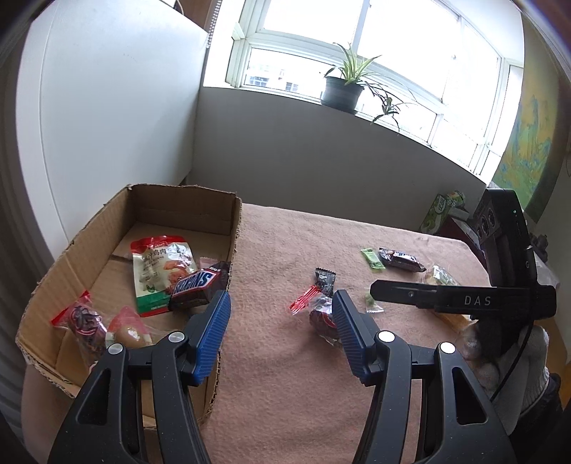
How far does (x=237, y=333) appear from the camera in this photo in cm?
19.0

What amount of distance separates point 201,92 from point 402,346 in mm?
814

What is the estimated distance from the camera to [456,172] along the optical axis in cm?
80.3

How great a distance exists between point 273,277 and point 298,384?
13.0cm

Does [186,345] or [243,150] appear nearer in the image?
[186,345]

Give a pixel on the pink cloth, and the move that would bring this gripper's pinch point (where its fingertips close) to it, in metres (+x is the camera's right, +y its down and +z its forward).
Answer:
(285, 374), offset (0.004, 0.087, 0.036)

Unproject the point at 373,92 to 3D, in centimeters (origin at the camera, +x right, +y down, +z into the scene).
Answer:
(28.6, -45.1, 53.4)

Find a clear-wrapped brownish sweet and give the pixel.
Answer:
[130,332]

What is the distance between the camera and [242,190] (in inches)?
32.77

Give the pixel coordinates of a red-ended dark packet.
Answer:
(83, 323)

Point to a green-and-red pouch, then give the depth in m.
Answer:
(160,271), 0.204 m

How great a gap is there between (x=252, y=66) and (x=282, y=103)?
33.69 inches

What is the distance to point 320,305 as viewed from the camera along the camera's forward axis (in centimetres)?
21.4

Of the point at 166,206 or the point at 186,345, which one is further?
the point at 166,206

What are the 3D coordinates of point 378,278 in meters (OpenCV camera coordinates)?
(0.144, 0.061, 0.300)

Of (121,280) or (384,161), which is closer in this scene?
(121,280)

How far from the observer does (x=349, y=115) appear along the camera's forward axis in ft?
2.211

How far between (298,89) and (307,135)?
2.741 ft

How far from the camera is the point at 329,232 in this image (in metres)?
0.363

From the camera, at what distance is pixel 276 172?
2.607ft

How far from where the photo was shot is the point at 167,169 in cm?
53.3

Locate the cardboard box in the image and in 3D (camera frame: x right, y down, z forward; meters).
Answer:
(118, 221), at (-0.213, -0.020, 0.228)
